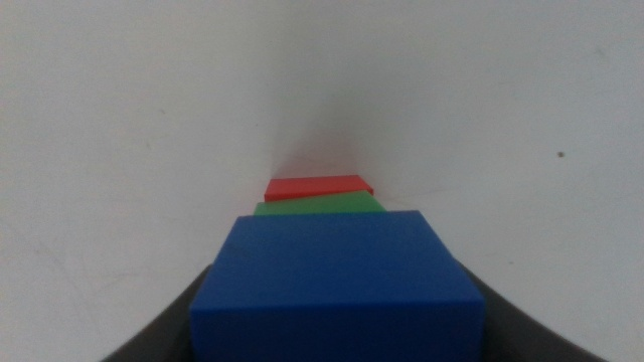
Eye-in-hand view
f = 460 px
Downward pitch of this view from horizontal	82 deg
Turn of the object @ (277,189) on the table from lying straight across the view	3 deg
